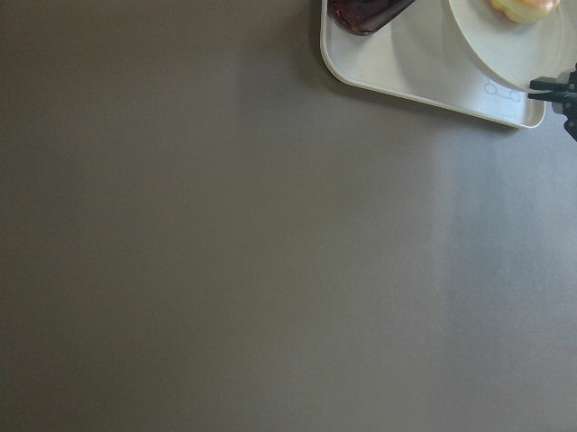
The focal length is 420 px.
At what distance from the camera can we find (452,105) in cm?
44.4

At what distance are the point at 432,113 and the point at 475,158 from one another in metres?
0.074

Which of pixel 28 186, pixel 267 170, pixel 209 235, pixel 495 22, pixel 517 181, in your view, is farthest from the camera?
pixel 517 181

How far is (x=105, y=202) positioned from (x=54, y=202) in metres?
0.032

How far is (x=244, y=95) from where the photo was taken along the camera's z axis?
35.1 centimetres

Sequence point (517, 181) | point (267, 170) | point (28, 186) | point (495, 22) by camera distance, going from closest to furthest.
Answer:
point (28, 186), point (267, 170), point (495, 22), point (517, 181)

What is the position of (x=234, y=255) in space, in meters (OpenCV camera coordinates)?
(-0.043, 0.030, 0.337)

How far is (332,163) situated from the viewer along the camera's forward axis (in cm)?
38.2

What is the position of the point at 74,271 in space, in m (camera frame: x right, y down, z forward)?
(-0.147, 0.036, 0.288)

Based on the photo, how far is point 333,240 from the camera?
1.237 feet

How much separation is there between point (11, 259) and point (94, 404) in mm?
113

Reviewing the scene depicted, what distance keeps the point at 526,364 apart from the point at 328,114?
36.0 centimetres

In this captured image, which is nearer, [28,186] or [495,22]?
[28,186]

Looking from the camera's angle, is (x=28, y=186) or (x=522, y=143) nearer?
(x=28, y=186)

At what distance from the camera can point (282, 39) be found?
370mm

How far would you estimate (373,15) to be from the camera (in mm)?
373

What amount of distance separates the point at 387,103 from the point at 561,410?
0.415 meters

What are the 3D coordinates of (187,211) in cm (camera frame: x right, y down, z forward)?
(-7.9, -0.6, 32.4)

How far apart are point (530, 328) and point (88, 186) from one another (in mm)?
479

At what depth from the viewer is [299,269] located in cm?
36.1

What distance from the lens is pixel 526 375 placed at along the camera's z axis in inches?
18.49

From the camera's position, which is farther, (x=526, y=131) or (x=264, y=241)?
(x=526, y=131)

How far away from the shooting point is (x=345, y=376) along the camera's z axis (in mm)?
372
